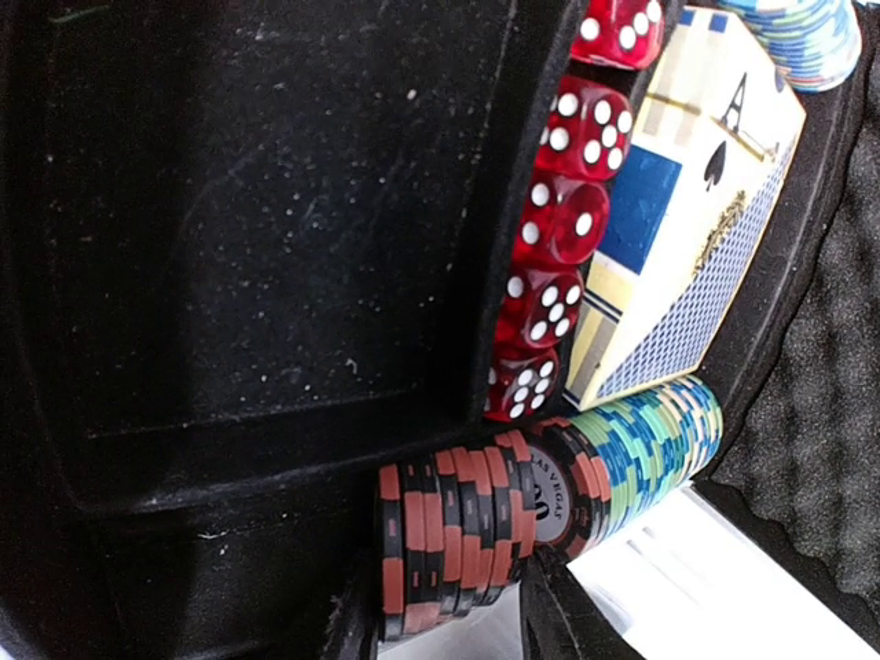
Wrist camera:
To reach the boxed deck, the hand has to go right.
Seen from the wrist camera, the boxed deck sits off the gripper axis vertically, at 0.067 m up.
